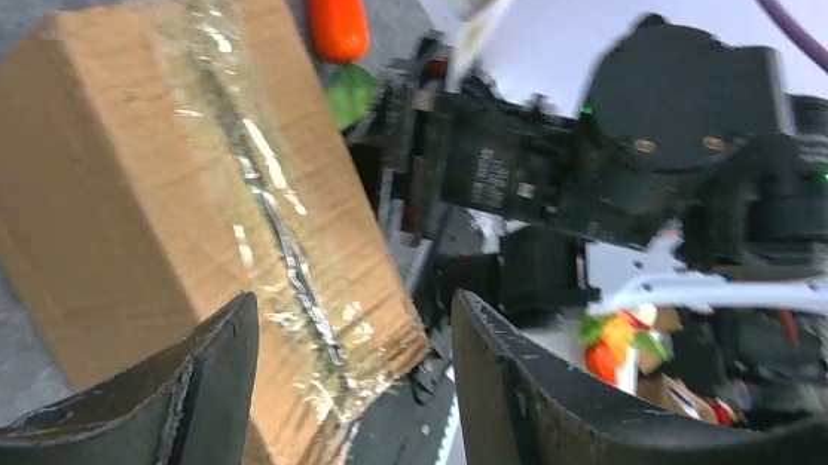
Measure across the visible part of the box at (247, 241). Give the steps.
Real size: about 17.5 cm
Edges: (39, 329), (364, 193)
Size in the image = sqrt((364 - 39)^2 + (329 - 193)^2) = 352 px
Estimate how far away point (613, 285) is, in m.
0.45
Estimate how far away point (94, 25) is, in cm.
19.6
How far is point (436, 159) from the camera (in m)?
0.28
